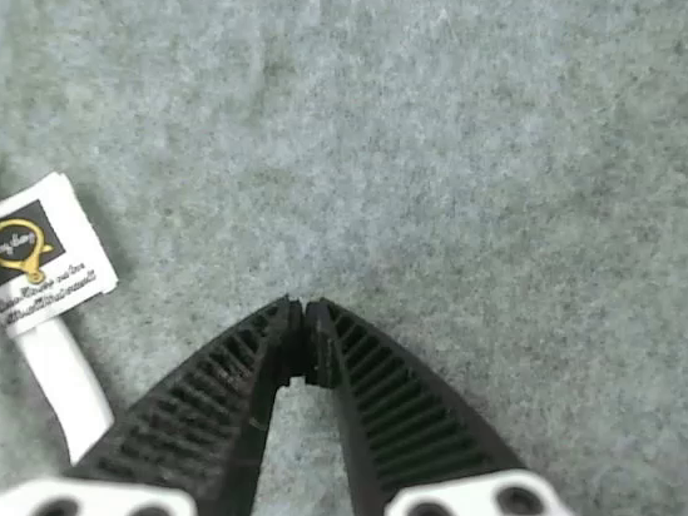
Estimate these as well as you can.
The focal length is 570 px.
Which is closer to where the photo was taken from, point (374, 423) or point (28, 345)? Answer in a sentence. Answer: Comparing point (374, 423) and point (28, 345), the smaller distance from the camera belongs to point (374, 423).
Depth of point (62, 51) from the viewer in inches? Answer in a sentence. Answer: Looking through the camera, point (62, 51) is about 5.0 inches away.
If I'm looking through this camera, how far away is point (188, 113) in inches? Answer in a sentence. Answer: From where the picture was taken, point (188, 113) is about 5.0 inches away.
Need the farther of point (429, 241) and point (204, 440) from the camera. Answer in a sentence. Answer: For point (429, 241) versus point (204, 440), the deeper object is point (429, 241).
what depth is point (318, 380) at
I need it in inches. Answer in a sentence. Answer: The distance from the camera to point (318, 380) is 4.5 inches.
Determine the distance from point (429, 241) to point (374, 423). I need it in inches. Answer in a sentence. Answer: The 3D distance between point (429, 241) and point (374, 423) comes to 1.9 inches.
